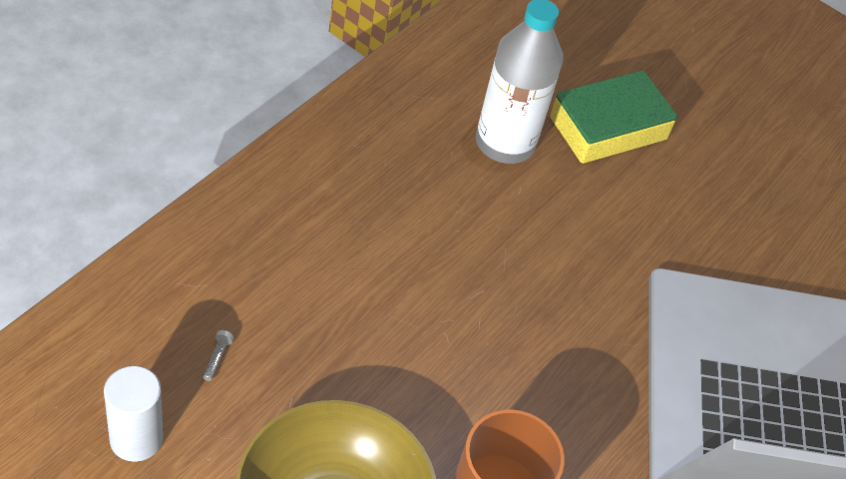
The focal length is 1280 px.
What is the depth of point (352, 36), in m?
2.40
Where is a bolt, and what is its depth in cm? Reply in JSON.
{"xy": [217, 352], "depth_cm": 112.4}
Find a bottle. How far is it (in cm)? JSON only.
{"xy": [521, 86], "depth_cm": 123.1}
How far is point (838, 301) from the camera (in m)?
1.25
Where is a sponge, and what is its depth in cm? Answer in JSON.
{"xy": [613, 116], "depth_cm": 133.0}
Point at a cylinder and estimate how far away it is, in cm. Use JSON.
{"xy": [134, 413], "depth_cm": 100.0}
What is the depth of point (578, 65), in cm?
142.2
